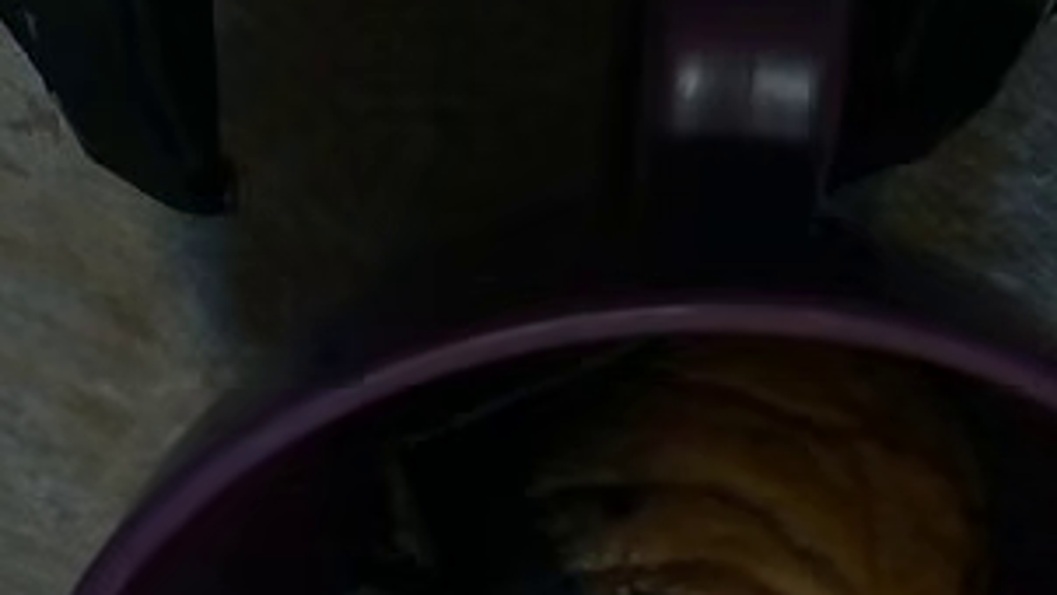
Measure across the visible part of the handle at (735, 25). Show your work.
True span ≈ 1.2 cm
Endpoints: (642, 21), (849, 31)
Apparent span = √((849 - 642)² + (31 - 21)²) = 207 px
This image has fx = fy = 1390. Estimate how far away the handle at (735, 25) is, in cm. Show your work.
Distance = focal length × true span / apparent span = 1390 × 1.2 / 207 = 8.1 cm
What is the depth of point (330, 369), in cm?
8.5
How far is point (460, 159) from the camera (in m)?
0.16
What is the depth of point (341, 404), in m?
0.08
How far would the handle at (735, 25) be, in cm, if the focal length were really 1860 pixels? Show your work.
Distance = focal length × true span / apparent span = 1860 × 1.2 / 207 = 10.8 cm
